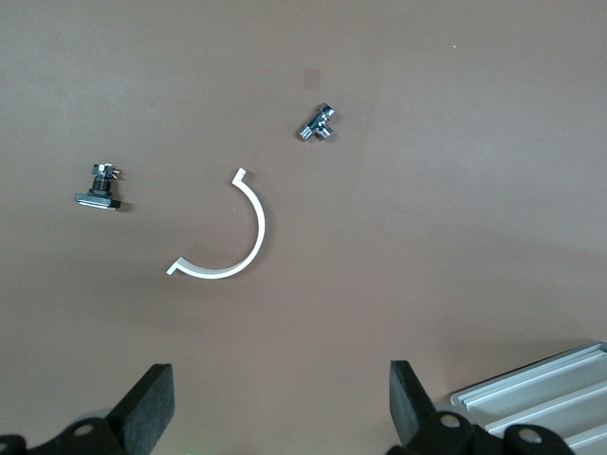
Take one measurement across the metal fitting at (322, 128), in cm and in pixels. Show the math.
True size ~ 3.6 cm
Opposite edges: (311, 119), (330, 134)
Size in the image = sqrt((330 - 311)**2 + (134 - 119)**2) = 24 px
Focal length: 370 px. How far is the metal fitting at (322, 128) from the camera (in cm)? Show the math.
Depth = focal length * true size / size in the image = 370 * 3.6 / 24 = 55.5 cm
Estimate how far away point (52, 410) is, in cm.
60.5
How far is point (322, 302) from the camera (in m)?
0.59
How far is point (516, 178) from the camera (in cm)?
57.4
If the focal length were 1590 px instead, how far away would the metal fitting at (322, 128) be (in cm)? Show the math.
Depth = focal length * true size / size in the image = 1590 * 3.6 / 24 = 238.5 cm
